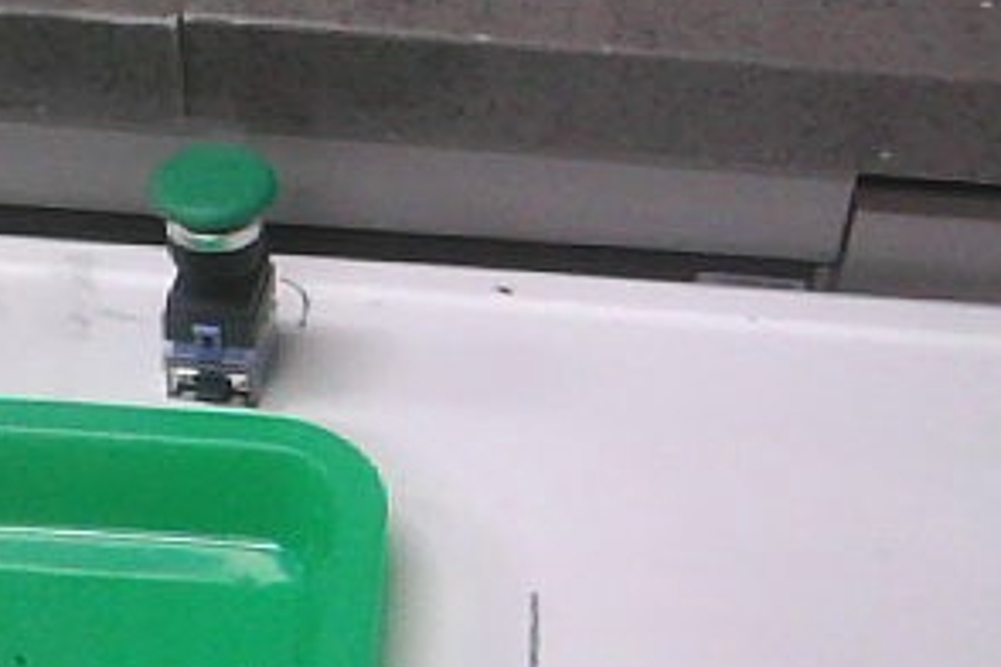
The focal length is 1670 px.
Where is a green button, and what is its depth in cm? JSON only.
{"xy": [209, 188], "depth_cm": 49.3}
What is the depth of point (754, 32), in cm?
54.2
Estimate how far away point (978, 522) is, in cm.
50.3
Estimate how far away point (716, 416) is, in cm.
53.4
